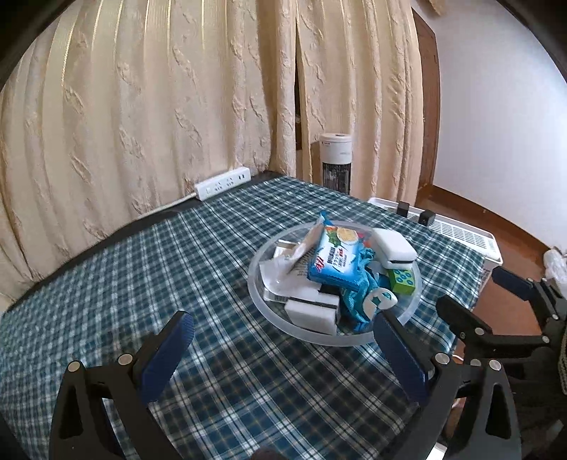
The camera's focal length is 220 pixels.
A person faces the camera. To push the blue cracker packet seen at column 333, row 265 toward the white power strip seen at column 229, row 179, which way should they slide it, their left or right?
right
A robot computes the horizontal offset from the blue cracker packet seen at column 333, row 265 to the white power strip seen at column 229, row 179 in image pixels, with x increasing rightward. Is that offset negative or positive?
negative
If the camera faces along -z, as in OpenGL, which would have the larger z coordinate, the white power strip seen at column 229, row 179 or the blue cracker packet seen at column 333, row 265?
the blue cracker packet
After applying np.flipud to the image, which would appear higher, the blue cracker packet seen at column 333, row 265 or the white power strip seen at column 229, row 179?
the blue cracker packet
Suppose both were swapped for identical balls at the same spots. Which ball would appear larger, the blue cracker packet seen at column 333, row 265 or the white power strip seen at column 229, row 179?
the blue cracker packet
